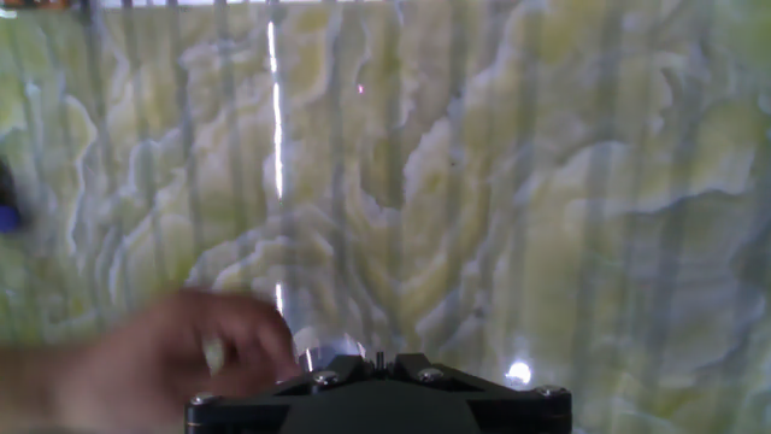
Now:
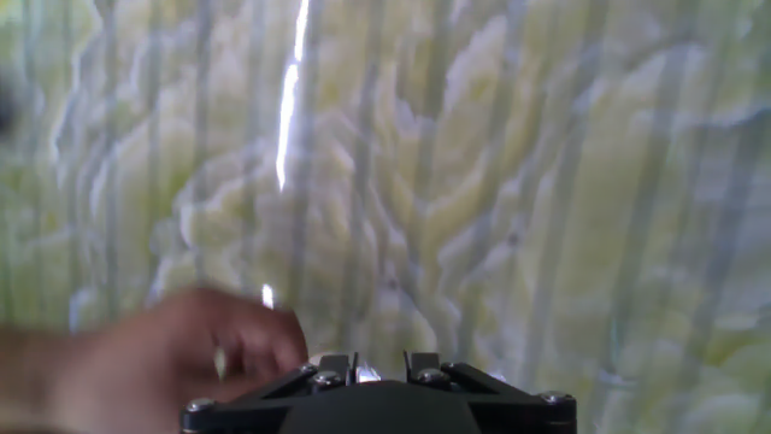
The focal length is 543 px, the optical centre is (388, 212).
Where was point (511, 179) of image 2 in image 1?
[471, 260]
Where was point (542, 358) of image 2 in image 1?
hidden
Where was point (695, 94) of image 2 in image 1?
[622, 184]
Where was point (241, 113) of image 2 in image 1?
[229, 208]
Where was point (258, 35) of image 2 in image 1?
[235, 140]
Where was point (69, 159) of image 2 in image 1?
[85, 251]
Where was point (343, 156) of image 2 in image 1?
[322, 242]
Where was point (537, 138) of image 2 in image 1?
[489, 224]
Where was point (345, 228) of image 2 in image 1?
[331, 304]
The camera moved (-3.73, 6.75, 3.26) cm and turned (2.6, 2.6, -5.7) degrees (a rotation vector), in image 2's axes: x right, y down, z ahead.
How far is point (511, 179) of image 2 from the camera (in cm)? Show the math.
Match in image 1: (471, 260)
Lens distortion: small
Corrected for the turn = (471, 260) rotated by (-2.6, -2.6, 5.7) degrees = (440, 291)
Shift in y = 291 - 179 = 112 px
Pixels from centre = 291 - 212 = 79 px
Depth = (focal length * move down - pixels from centre * move ahead) / shift = (543 * 6.75 - 79 * 3.26) / 112 = (3665.25 - 257.54) / 112 = 3407.71 / 112 = 30.4 cm
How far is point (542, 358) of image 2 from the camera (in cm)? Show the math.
Match in image 1: hidden, so can't triangulate
Depth by eye ~ 31.7 cm
